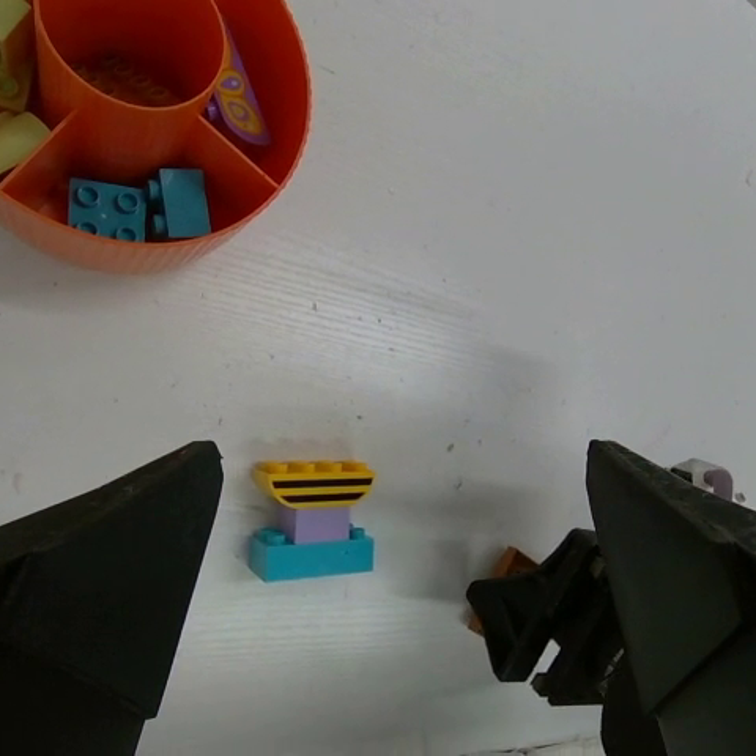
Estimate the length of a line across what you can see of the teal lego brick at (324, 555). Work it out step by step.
True span ≈ 6.9 cm
Opposite edges: (249, 555), (374, 555)
Span in pixels = 374 − 249 = 125 px
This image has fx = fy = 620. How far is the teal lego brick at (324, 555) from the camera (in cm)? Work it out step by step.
Distance from the camera = focal length × true span ÷ span in pixels = 620 × 6.9 ÷ 125 = 34.2 cm
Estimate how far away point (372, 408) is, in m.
0.391
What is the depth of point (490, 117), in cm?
44.2
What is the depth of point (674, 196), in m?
0.542
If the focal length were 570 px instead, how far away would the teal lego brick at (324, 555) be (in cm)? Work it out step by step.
Distance from the camera = focal length × true span ÷ span in pixels = 570 × 6.9 ÷ 125 = 31.5 cm
